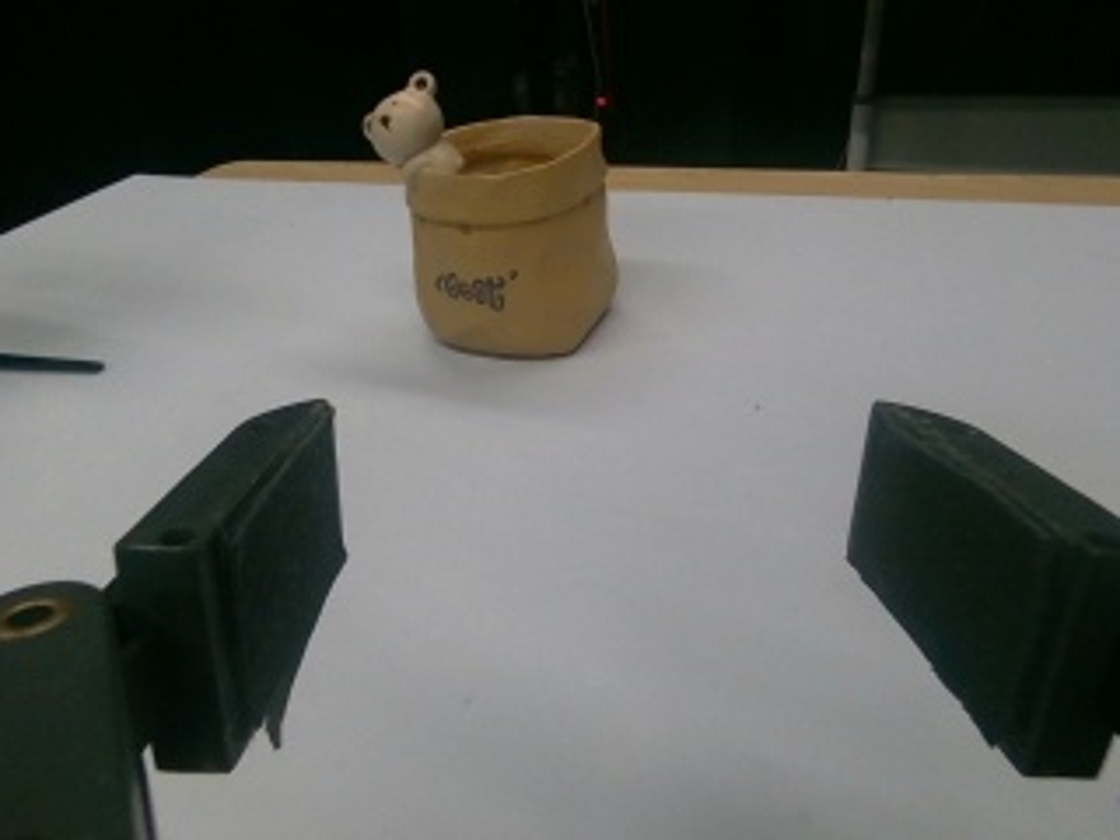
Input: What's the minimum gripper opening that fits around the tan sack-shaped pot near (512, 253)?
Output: around 2.9 inches
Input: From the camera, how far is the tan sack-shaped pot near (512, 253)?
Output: around 10.9 inches
